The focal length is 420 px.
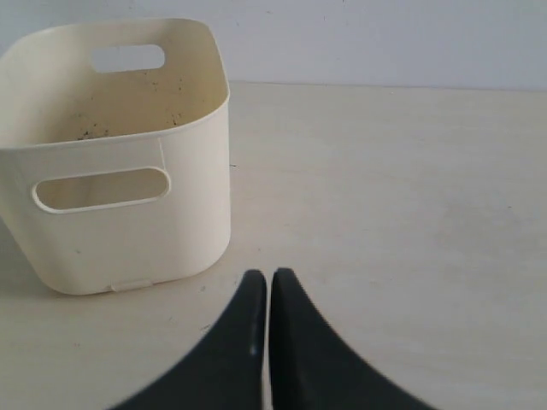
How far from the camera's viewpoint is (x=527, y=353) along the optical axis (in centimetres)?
28.5

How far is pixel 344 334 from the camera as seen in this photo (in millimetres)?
297

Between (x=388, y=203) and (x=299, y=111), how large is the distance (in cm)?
21.6

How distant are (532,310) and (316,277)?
0.158m

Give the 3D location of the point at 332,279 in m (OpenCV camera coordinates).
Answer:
(0.047, 0.075, 0.336)

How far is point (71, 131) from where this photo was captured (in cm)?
42.3

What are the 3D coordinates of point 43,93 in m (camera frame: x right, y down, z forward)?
(-0.202, -0.081, 0.375)

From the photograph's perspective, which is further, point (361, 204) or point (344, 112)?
point (344, 112)

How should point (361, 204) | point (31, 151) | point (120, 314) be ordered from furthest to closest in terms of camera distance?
1. point (361, 204)
2. point (120, 314)
3. point (31, 151)

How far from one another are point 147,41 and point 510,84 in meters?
0.503

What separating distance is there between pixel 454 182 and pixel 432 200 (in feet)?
0.137

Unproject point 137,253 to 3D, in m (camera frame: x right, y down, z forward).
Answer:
(-0.096, 0.048, 0.301)

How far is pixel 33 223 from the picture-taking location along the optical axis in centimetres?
27.0

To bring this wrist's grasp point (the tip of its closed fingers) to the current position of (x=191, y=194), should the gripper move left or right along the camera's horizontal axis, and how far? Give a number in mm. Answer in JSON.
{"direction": "left", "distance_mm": 52}

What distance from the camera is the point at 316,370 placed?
0.070 m

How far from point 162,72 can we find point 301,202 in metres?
0.202

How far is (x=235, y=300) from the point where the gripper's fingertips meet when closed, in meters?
0.026

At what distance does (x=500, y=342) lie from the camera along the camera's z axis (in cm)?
29.1

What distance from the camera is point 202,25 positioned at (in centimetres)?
41.3

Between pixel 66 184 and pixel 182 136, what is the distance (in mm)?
226

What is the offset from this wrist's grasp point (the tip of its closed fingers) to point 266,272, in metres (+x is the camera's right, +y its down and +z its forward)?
(-0.004, 0.040, 0.223)

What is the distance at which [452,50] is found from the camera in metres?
0.592

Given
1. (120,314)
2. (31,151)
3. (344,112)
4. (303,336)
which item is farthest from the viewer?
(344,112)

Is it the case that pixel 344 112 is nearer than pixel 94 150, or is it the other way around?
pixel 94 150

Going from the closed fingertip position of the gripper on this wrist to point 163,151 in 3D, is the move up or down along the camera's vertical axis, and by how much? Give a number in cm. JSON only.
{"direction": "up", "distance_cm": 5.2}

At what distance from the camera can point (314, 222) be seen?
15.32 inches

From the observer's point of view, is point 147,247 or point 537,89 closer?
point 147,247
